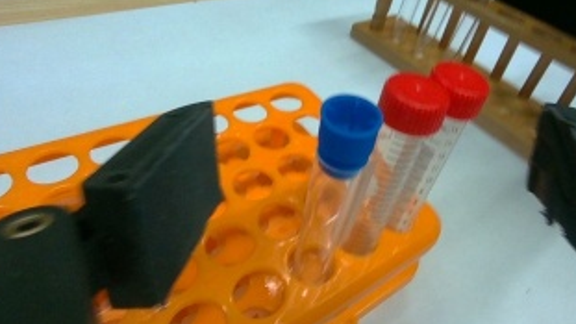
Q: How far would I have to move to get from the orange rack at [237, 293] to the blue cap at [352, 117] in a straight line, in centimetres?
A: 8.1 cm.
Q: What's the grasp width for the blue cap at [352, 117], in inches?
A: 0.6 in.
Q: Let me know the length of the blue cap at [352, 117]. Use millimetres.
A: 22 mm.
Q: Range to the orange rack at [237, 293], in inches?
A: 5.5 in.
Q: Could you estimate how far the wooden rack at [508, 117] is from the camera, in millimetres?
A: 324 mm.
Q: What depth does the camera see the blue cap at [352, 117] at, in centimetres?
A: 10.8 cm.
